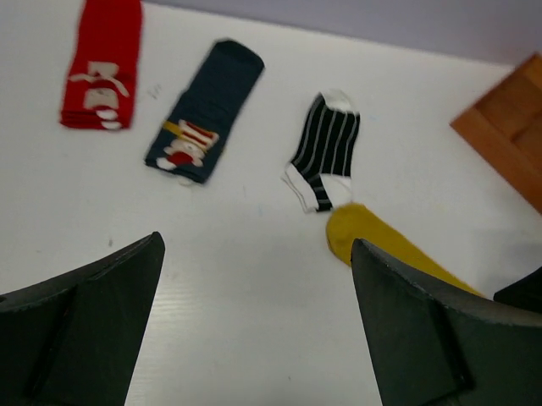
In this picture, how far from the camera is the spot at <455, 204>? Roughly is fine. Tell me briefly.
Maybe 489 mm.

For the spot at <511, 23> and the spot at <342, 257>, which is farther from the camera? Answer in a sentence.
The spot at <511, 23> is the farther one.

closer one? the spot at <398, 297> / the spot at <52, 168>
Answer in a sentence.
The spot at <398, 297> is nearer the lens.

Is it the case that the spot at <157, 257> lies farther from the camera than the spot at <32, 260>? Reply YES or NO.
NO.

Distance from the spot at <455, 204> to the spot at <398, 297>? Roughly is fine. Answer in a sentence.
It comes to 461 mm.

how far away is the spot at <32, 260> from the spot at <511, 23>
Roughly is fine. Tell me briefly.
Around 800 mm.

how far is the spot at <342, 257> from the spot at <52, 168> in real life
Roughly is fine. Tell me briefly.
Around 360 mm.

